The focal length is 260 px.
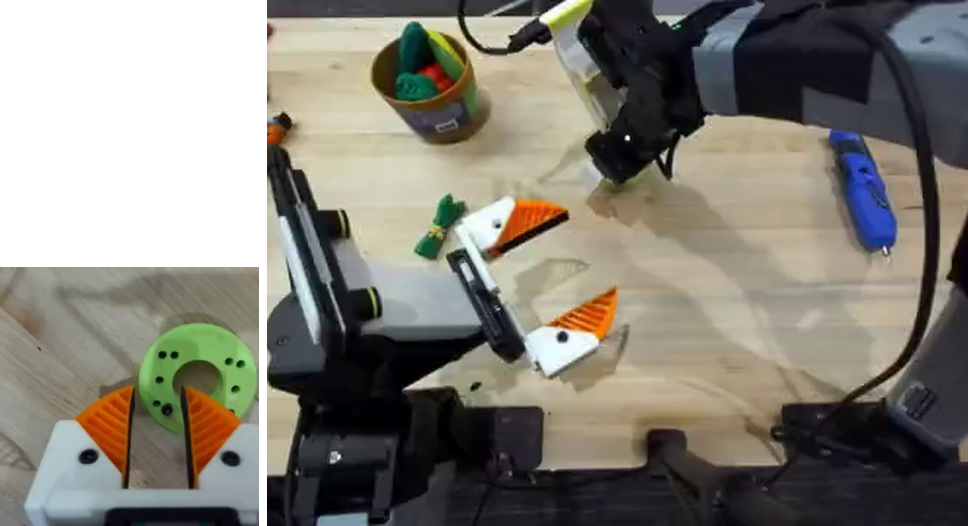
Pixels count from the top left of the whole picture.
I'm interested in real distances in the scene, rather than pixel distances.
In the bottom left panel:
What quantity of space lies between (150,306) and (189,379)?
2.61 inches

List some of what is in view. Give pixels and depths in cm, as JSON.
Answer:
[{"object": "disc", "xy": [206, 375], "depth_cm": 21.2}]

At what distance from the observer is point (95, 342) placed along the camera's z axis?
21.9cm

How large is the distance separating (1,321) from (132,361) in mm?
112

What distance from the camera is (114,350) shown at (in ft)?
0.718

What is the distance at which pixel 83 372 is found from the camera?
227mm

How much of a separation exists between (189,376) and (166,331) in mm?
41

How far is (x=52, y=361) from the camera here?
228 mm

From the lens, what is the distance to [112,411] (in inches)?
7.04

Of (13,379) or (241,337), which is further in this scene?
(13,379)

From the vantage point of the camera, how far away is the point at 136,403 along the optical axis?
0.228m

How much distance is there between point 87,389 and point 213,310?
122mm

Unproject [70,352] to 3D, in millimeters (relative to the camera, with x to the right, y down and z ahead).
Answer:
(-48, -37, 224)

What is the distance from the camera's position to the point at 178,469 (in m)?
0.239

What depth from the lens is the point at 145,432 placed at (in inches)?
9.21

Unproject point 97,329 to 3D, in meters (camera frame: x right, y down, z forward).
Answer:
(-0.026, -0.055, 0.216)

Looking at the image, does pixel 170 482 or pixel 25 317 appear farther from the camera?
pixel 170 482

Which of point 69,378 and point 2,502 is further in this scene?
point 2,502
